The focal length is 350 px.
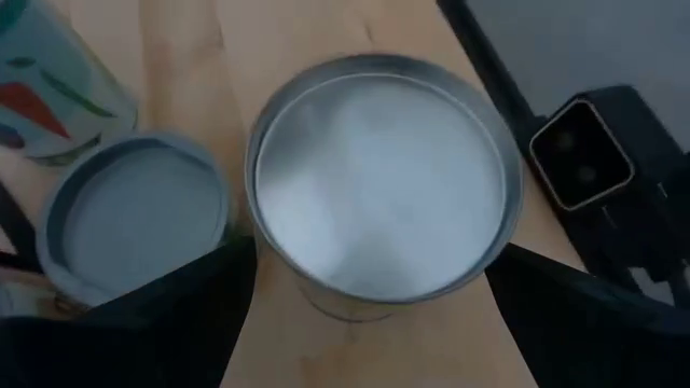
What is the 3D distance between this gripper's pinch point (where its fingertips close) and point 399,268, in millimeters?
29

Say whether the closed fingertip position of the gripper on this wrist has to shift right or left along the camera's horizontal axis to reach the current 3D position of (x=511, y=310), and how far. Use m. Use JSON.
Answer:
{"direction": "right", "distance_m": 0.035}

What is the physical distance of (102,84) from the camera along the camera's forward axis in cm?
17.2

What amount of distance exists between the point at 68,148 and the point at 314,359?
0.515 ft

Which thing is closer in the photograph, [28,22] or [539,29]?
[28,22]

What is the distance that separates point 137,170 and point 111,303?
0.08 m

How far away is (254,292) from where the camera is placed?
0.16 meters

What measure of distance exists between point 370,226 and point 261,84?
161 millimetres

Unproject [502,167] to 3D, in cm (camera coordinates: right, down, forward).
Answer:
(4.0, -0.8, 9.0)

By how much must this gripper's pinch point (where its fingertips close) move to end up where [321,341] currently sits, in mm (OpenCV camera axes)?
(-22, 46, 47)

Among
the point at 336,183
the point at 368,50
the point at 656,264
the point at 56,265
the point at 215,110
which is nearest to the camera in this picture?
the point at 336,183

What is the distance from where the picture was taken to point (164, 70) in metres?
0.21

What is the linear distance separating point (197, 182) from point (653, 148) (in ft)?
0.59

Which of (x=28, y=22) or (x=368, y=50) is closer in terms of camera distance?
(x=28, y=22)

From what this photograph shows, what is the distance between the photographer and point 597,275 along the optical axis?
0.560ft

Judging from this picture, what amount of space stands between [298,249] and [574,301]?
6.0 cm

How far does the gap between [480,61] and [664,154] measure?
0.12 meters

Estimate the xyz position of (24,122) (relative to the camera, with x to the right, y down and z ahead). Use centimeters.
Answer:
(-13.9, -3.2, 14.9)

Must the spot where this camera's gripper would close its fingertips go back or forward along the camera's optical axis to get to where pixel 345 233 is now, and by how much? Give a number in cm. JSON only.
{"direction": "back", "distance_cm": 2.7}

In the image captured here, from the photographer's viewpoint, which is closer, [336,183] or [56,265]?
[336,183]

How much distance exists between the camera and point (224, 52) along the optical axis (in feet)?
0.73

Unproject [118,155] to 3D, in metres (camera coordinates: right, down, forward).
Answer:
(-0.087, -0.016, 0.132)

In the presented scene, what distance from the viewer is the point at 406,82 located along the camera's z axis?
0.318ft

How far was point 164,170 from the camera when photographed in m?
0.13

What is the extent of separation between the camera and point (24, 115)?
0.480 ft

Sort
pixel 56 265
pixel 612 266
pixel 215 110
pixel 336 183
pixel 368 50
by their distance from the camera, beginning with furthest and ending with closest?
pixel 368 50 → pixel 215 110 → pixel 612 266 → pixel 56 265 → pixel 336 183

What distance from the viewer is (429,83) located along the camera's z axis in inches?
3.81
